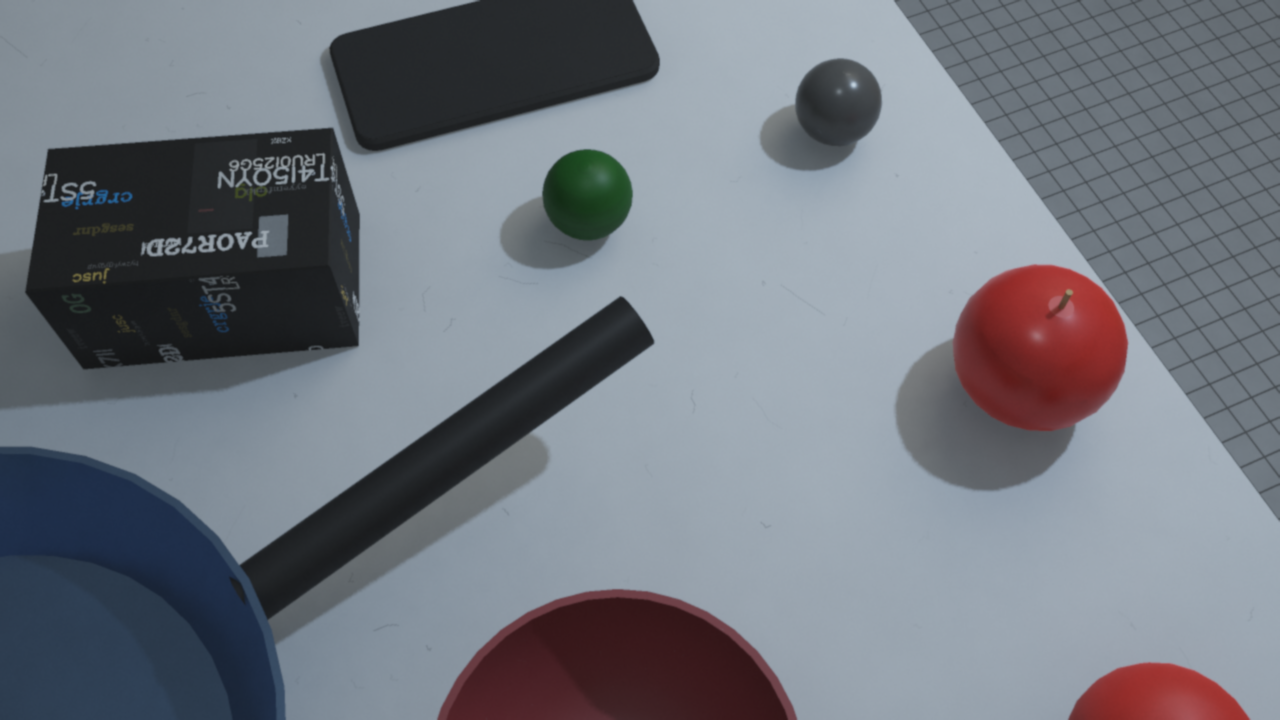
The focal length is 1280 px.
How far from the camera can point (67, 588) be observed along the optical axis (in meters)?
0.486

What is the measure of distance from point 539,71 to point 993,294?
0.804 ft

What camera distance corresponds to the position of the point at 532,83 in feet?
1.993

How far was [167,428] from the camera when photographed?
525 millimetres

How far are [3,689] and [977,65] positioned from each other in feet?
4.933

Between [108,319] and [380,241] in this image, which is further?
[380,241]

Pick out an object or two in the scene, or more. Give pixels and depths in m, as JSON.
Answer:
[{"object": "phone", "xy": [485, 64], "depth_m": 0.613}]

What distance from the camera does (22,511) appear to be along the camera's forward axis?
1.582ft

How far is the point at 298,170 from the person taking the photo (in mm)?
514

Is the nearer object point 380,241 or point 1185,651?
point 1185,651

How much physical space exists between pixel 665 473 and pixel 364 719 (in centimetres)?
14.9

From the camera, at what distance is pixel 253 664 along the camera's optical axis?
1.457 ft

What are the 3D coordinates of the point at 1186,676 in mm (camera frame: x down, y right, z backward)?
(105, 182, -425)

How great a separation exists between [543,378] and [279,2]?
300mm

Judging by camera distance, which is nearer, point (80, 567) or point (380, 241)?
point (80, 567)

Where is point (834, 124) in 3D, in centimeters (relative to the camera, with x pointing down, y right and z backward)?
(-10.6, 8.7, -57.3)

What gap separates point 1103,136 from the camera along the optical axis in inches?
64.79

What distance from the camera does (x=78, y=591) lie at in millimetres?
486
